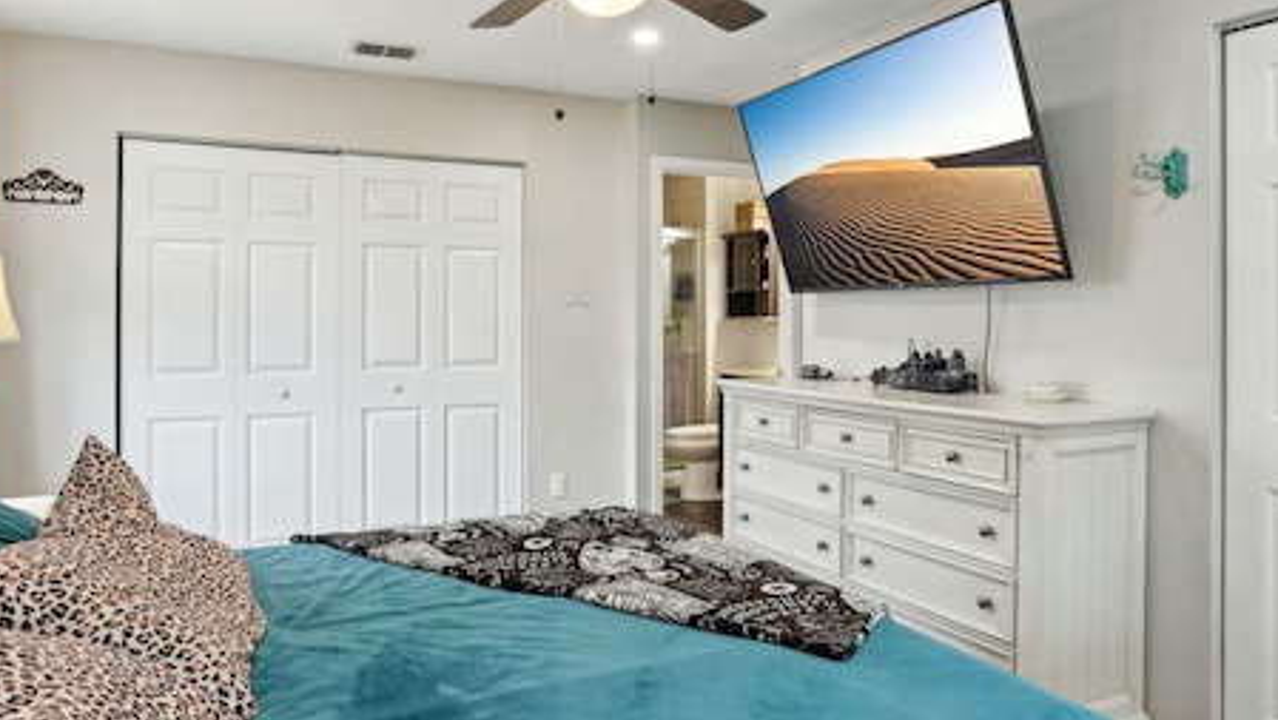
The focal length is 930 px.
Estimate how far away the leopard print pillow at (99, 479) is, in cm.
180.7
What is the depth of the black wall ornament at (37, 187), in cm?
402.0
